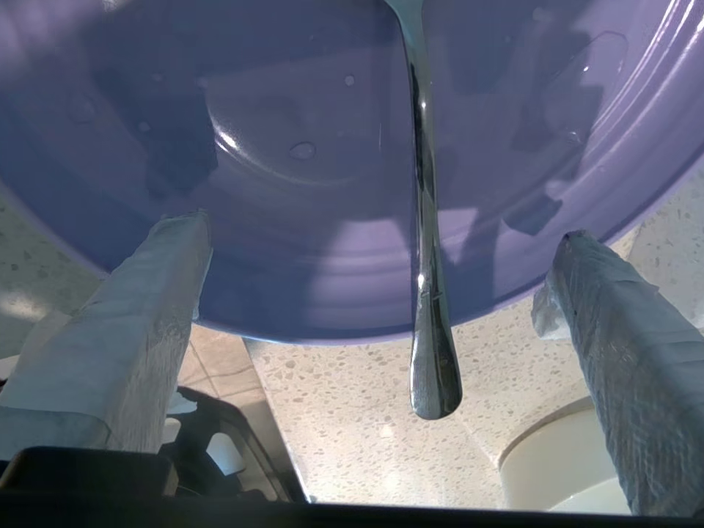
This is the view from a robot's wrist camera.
From the lens, the spot at pixel x=354, y=289 is about 16 cm away.
The scene depth at the spot at pixel x=466, y=289 is 16 cm.
The estimated depth of the spot at pixel x=90, y=189 from the camera is 12 cm.
From the look of it, the spot at pixel x=318, y=303 is 15 cm from the camera.
The camera's distance to the spot at pixel x=345, y=314 comes out to 16 cm.
From the look of it, the spot at pixel x=275, y=267 is 15 cm from the camera.
